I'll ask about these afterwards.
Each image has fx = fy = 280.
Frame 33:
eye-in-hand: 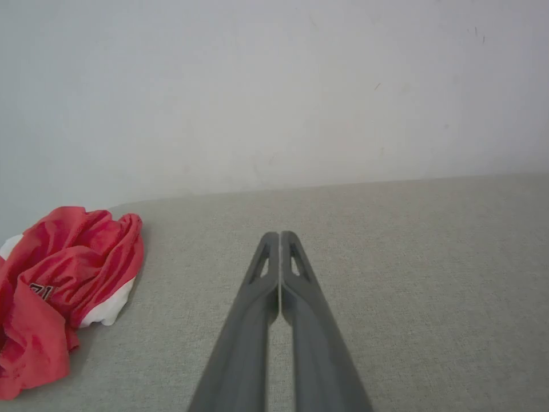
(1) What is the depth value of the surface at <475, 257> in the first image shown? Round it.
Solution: I'd estimate 11 inches.
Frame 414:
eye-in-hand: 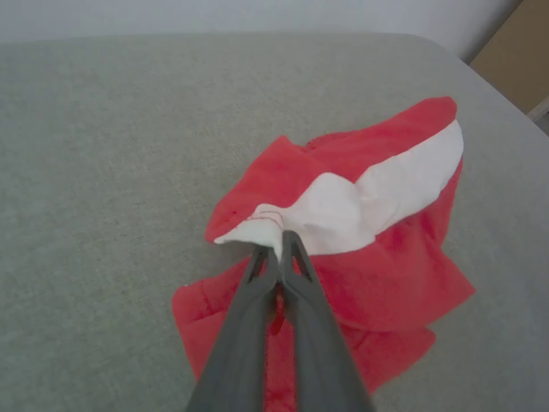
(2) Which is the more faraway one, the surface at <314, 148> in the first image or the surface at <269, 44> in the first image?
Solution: The surface at <314, 148> in the first image sits farther back.
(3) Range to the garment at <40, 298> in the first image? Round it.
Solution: Close to 9 inches.
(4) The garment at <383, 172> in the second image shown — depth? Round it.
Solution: It's about 7 inches away.
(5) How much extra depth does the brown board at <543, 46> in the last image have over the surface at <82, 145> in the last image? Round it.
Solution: Around 18 inches, I think.
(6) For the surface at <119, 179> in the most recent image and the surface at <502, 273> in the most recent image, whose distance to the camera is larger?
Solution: I think the surface at <502, 273> in the most recent image.
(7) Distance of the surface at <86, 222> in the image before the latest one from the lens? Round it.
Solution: Maybe 13 inches.
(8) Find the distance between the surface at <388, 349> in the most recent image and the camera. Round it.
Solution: 5 inches or so.
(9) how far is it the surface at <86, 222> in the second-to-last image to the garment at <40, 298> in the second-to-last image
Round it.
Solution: 4 inches
